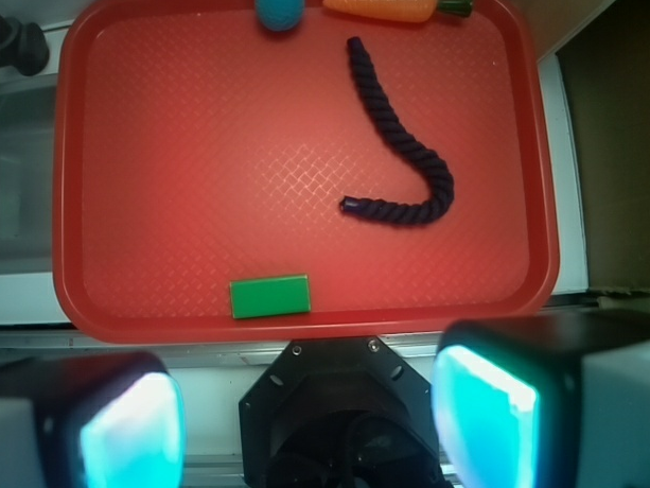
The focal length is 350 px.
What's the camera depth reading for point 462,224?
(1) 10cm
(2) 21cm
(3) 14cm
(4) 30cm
(4) 30cm
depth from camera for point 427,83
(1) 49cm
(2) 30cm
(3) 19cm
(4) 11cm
(2) 30cm
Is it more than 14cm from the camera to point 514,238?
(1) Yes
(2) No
(1) Yes
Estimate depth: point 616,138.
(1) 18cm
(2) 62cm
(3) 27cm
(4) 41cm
(3) 27cm
